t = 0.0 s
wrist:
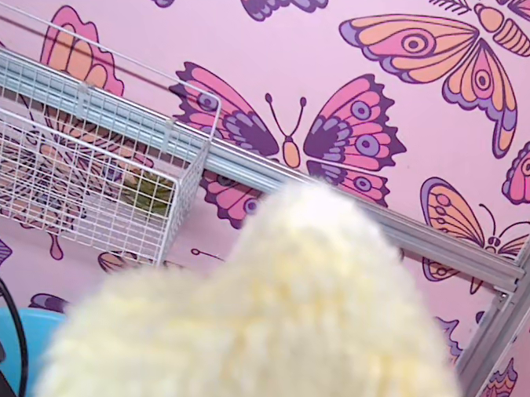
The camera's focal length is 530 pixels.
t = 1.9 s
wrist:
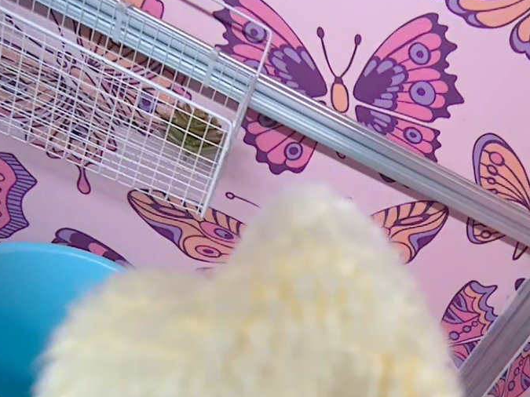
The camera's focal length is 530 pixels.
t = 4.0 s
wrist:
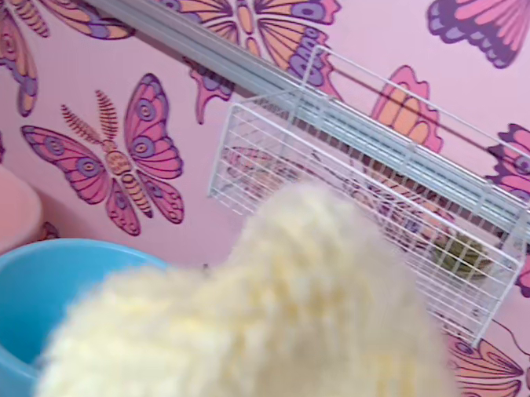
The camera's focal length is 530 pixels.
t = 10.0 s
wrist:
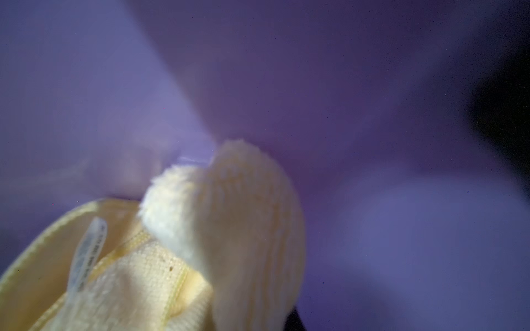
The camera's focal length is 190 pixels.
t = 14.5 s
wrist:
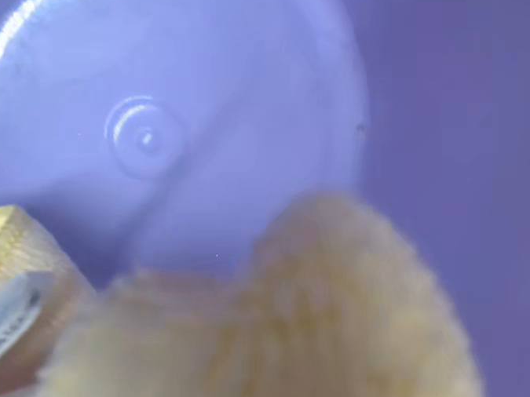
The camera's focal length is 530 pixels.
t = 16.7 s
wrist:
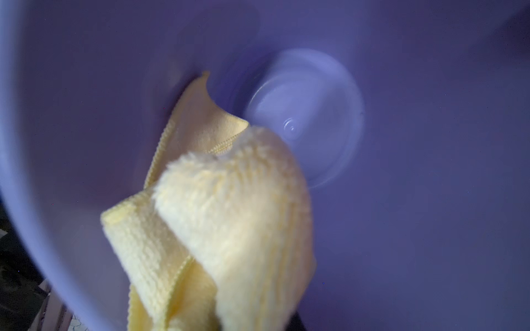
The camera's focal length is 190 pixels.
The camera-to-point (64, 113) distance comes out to 0.060 metres.
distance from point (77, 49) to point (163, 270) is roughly 0.074 metres
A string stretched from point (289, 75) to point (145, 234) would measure 0.160 metres.
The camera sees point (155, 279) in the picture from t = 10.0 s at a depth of 0.090 metres.
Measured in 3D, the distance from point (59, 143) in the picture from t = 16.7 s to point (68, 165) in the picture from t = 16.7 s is 0.008 metres.
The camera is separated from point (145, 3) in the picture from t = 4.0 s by 0.638 metres.
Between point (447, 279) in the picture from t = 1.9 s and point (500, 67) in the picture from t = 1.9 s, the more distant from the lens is point (447, 279) in the picture from t = 1.9 s.
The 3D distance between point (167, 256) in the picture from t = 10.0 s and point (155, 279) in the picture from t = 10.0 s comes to 0.010 metres.
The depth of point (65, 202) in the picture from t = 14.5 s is 0.197 metres.
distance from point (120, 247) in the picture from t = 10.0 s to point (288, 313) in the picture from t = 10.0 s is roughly 0.090 metres
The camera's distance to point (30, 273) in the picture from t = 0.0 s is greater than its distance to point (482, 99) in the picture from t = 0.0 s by 0.097 metres.
